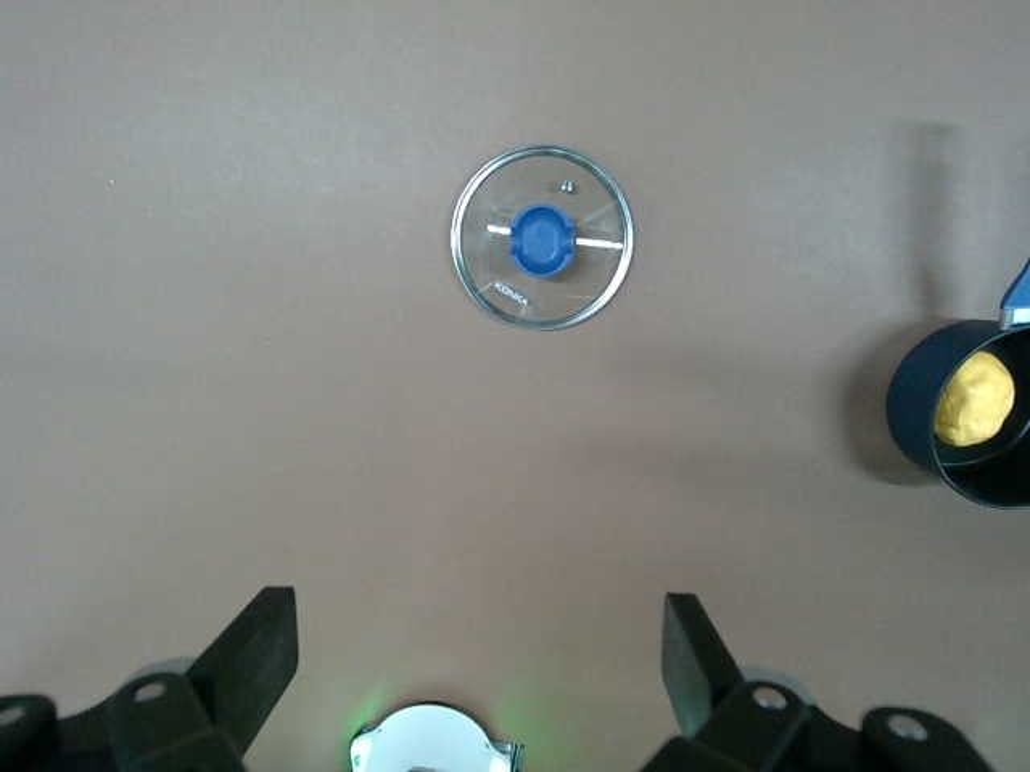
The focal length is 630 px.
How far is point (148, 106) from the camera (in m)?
0.58
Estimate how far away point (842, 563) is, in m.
0.66
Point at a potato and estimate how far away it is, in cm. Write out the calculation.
Position in the image: (976, 404)
Opposite edges: (948, 444), (1001, 364)
Span in the image = sqrt((1001 - 948)^2 + (444 - 364)^2) = 96 px
Physical span ≈ 8.5 cm
Depth = focal length * physical span / span in the image = 630 * 8.5 / 96 = 55.8 cm
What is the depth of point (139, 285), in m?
0.61
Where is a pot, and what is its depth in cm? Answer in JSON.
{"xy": [910, 404], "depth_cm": 58.0}
